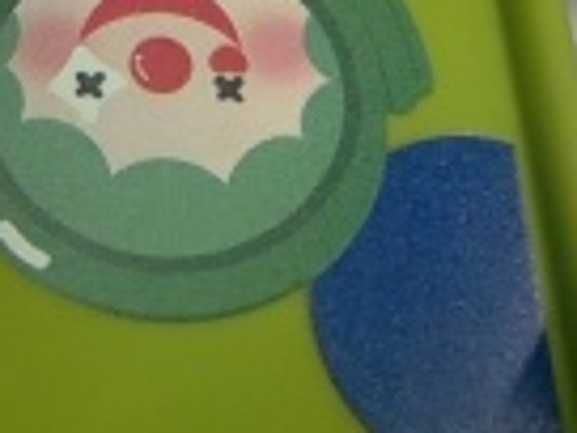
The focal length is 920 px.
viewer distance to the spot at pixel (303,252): 0.075 m
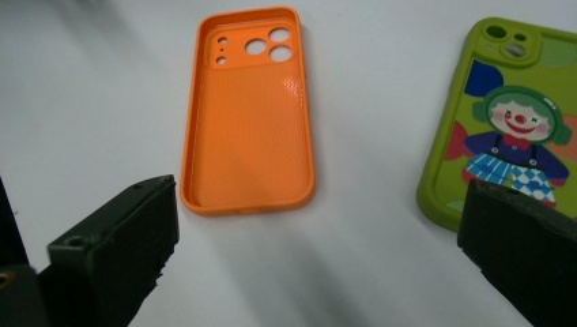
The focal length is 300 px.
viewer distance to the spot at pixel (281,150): 0.180 m
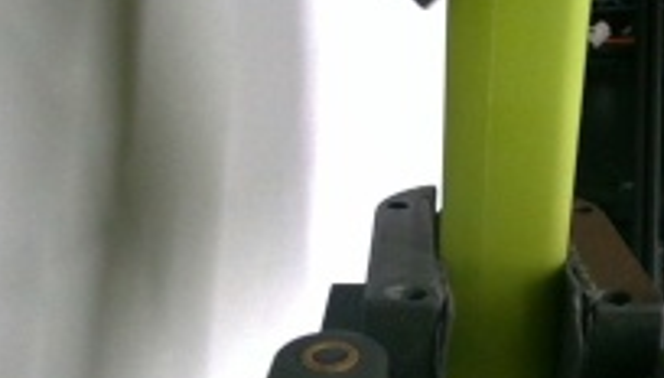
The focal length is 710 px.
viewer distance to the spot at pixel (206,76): 0.169 m
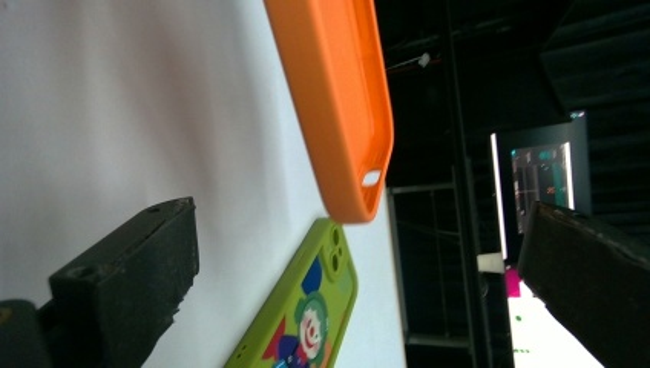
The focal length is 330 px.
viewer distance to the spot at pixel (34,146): 0.093 m
